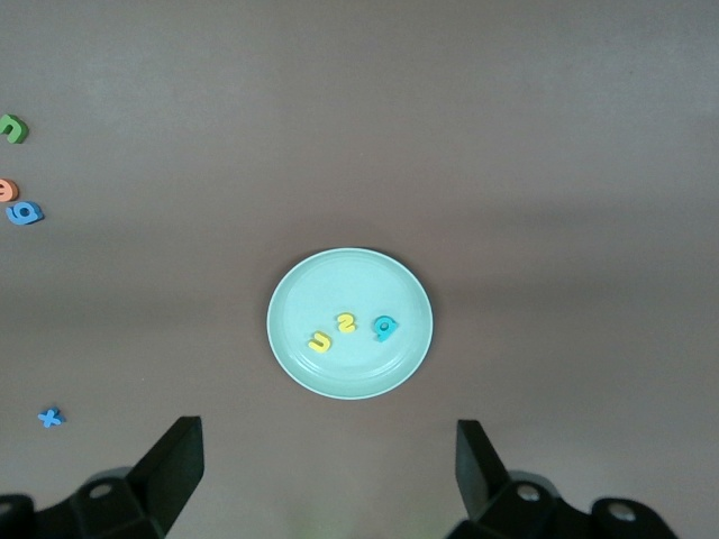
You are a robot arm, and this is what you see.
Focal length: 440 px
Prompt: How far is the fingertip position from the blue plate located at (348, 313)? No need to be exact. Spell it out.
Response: three hundred seventy-three millimetres

